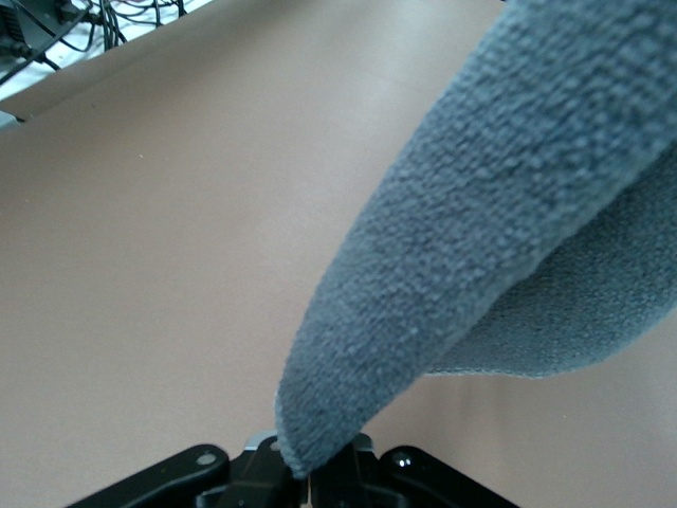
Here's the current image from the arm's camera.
Query: Along the viewing direction, how far away is the point at (273,349), in centimeters?
Result: About 30.5 cm
Query: Estimate the distance between the camera and the point at (157,418). (in centimeters)
Result: About 25.5 cm
Query: Quick sanity check: the towel located at (476,243) more than 3.2 cm out from the camera? (Y/N)
Result: Y
Query: depth from camera for the point at (143,251)
(in centimeters)
Result: About 33.5 cm
Query: How far away from the viewer does the point at (55,416) sit, in centimeters?
Result: About 24.3 cm
Query: From where this photo was taken, how far away is the point at (198,383), in centimeters?
Result: About 27.5 cm
